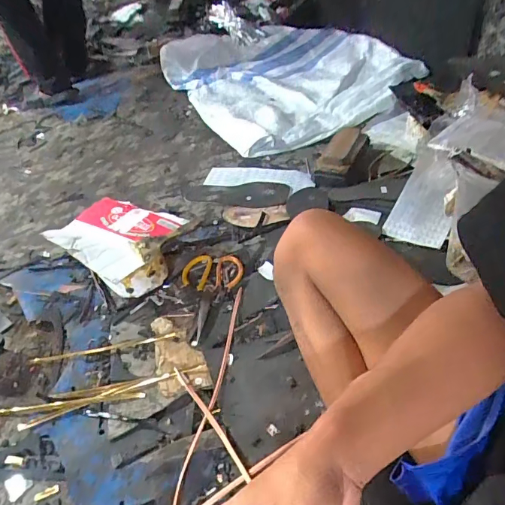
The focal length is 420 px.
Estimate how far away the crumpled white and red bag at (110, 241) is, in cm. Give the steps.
Endpoints: (44, 231), (153, 290)
Actual span ≈ 25.5 cm
Apparent span = √((153 − 44)² + (290 − 231)²) = 124 px
Depth = focal length × actual span / apparent span = 420 × 25.5 / 124 = 86.4 cm
